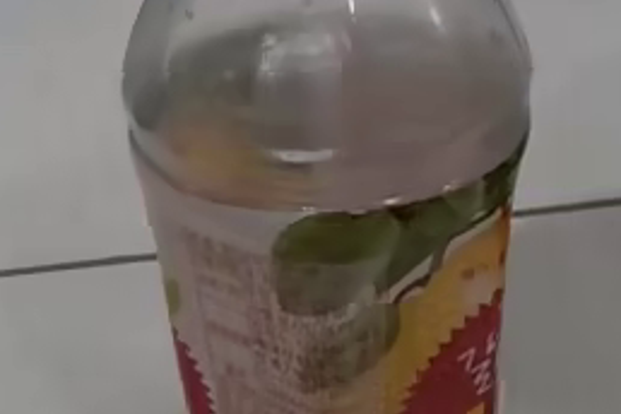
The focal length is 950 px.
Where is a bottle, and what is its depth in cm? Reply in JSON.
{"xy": [335, 181], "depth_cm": 13.7}
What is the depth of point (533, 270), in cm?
34.1
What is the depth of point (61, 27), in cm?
53.5
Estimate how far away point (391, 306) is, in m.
0.152
